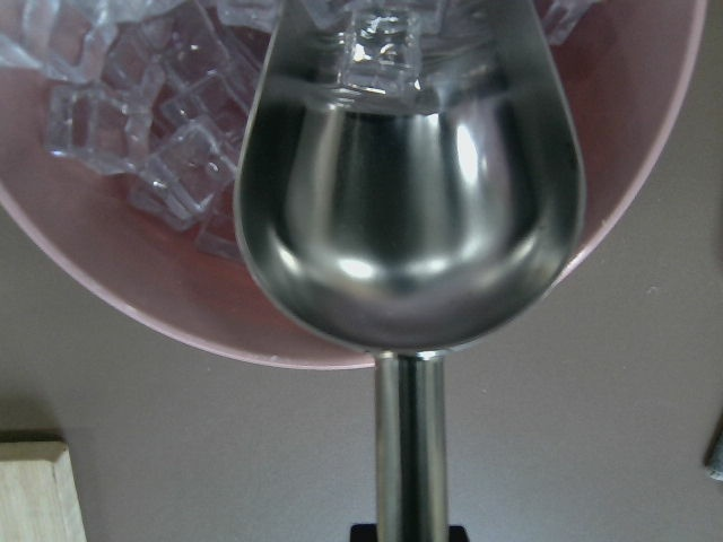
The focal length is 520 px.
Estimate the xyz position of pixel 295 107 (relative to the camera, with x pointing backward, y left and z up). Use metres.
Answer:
(-0.161, 0.021, 0.050)

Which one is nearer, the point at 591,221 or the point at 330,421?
the point at 591,221

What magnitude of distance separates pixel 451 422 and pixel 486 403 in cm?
2.2

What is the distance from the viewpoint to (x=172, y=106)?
0.20 m

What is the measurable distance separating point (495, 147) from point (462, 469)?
204 millimetres

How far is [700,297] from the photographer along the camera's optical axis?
0.919ft

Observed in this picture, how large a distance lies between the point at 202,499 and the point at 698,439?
28.8 centimetres

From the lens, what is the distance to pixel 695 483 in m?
0.32

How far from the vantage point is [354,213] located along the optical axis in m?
0.16

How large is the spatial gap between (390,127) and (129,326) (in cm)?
16.5

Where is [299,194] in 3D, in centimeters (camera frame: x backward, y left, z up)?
(-15.7, 1.9, 2.2)

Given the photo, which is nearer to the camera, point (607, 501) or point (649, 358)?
point (649, 358)

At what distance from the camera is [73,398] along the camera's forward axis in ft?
0.85

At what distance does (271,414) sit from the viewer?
0.27 m

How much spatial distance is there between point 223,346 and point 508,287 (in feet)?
0.30

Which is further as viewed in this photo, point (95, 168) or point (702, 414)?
point (702, 414)

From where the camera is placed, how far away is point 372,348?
0.13m

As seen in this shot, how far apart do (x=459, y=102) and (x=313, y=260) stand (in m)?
0.07

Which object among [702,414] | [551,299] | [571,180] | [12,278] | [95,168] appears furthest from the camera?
[702,414]

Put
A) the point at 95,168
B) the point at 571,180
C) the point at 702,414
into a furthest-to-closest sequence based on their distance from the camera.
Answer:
1. the point at 702,414
2. the point at 95,168
3. the point at 571,180

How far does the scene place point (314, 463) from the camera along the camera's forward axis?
0.933 ft

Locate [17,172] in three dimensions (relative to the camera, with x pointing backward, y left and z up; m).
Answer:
(-0.160, 0.106, 0.030)

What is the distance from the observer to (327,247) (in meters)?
0.15
